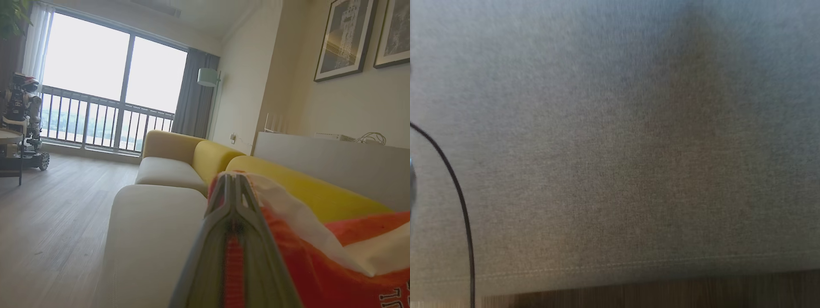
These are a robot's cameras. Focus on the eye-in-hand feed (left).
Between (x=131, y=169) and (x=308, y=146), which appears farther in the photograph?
(x=131, y=169)

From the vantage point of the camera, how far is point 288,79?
1.75 meters

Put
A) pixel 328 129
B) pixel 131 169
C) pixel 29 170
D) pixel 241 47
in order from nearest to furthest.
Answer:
pixel 328 129
pixel 29 170
pixel 241 47
pixel 131 169

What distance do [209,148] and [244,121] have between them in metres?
0.43

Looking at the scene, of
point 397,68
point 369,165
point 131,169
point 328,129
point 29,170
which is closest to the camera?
point 369,165

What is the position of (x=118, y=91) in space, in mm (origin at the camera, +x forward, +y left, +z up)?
(2968, 1169, 848)

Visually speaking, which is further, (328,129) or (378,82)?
(328,129)

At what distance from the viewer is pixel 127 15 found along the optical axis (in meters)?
2.74

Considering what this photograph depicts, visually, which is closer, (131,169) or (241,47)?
(241,47)

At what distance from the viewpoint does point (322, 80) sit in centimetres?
149.7

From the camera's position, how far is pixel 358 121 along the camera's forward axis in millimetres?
1161

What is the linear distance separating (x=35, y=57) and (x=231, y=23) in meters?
2.42

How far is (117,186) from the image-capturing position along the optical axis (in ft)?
6.91

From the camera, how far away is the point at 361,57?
3.935ft

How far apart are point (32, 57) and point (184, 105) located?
1869mm

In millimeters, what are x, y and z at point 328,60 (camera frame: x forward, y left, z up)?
(1462, -935, 715)

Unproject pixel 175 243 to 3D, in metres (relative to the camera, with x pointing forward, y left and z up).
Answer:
(0.794, 0.106, -0.328)

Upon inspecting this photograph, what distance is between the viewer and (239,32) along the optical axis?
8.403ft

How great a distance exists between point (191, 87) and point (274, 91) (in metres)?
1.63

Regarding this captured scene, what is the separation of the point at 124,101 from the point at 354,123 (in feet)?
9.07

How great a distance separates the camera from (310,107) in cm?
155.7

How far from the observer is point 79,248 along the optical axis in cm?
117.6

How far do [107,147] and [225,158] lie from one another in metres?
2.02
